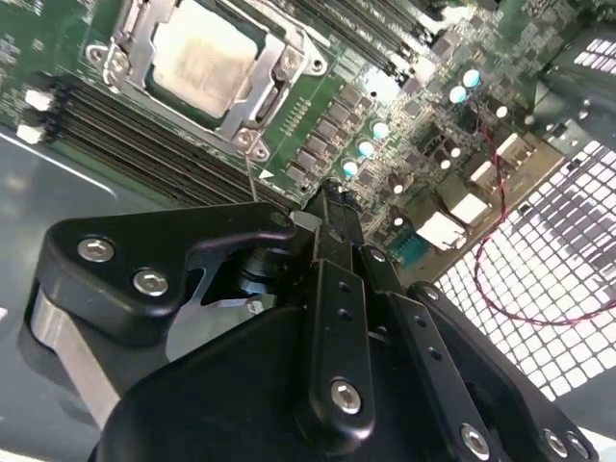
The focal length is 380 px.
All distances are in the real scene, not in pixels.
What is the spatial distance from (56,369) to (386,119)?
180mm

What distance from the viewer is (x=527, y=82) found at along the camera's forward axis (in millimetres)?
192

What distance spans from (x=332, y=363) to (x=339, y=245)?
5.2 cm

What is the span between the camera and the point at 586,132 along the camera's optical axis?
17.4 centimetres

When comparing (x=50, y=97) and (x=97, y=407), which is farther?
(x=50, y=97)

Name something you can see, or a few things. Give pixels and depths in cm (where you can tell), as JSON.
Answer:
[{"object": "cpu cover", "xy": [280, 65], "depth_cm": 18.5}, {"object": "thin wire rod", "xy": [252, 182]}]

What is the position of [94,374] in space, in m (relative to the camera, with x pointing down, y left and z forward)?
(0.025, 0.036, 0.064)

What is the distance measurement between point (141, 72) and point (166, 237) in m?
0.138

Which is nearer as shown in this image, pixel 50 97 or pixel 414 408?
pixel 414 408

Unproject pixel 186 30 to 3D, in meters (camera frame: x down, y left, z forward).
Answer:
(-0.091, 0.055, 0.174)

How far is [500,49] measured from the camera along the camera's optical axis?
0.602ft

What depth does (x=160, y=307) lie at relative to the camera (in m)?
0.066

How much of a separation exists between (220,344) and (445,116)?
0.178 m

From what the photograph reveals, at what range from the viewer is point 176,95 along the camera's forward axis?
19.5 centimetres

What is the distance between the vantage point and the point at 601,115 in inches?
6.59

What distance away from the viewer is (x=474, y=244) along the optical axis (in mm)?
203

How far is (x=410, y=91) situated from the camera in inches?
7.00

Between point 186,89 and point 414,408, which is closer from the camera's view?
point 414,408
